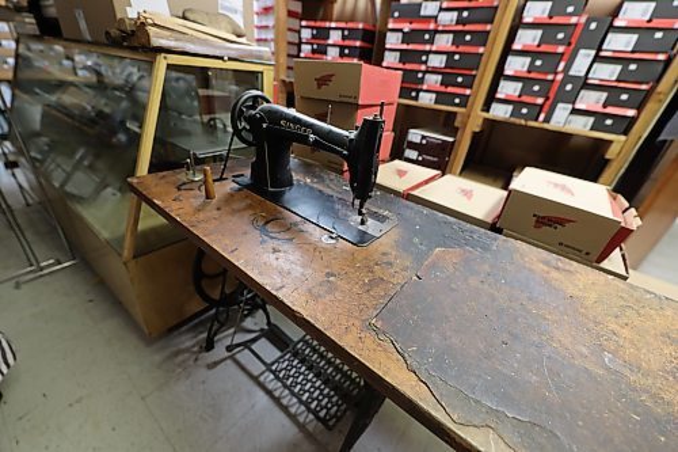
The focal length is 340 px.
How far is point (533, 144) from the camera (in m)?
1.67
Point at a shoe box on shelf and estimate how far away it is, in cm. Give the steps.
Pixel: (345, 101)
Opposite edges: (296, 106), (397, 94)
Size in pixels = √((397 − 296)² + (106 − 94)²) = 102 px
True size ≈ 38.7 cm
Distance from the camera = focal length × true size / size in pixels = 340 × 38.7 / 102 = 129.0 cm
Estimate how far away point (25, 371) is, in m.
1.08
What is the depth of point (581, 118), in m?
1.30
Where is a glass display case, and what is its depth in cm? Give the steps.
Pixel: (121, 137)
Opposite edges: (102, 276), (137, 53)
Size in pixels = √((137 − 102)² + (276 − 53)²) = 226 px
True size ≈ 83.9 cm
Distance from the camera = focal length × true size / size in pixels = 340 × 83.9 / 226 = 126.2 cm
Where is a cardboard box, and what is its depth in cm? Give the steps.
Pixel: (567, 213)
Opposite edges: (507, 197), (632, 231)
Size in pixels = √((632 − 507)² + (231 − 197)²) = 130 px
True size ≈ 35.8 cm
Distance from the camera = focal length × true size / size in pixels = 340 × 35.8 / 130 = 93.6 cm
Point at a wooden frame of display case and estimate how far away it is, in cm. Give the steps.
Pixel: (163, 265)
Opposite edges: (141, 327), (166, 53)
Size in pixels = √((166 − 141)² + (327 − 53)²) = 275 px
True size ≈ 90.4 cm
Distance from the camera = focal length × true size / size in pixels = 340 × 90.4 / 275 = 111.8 cm
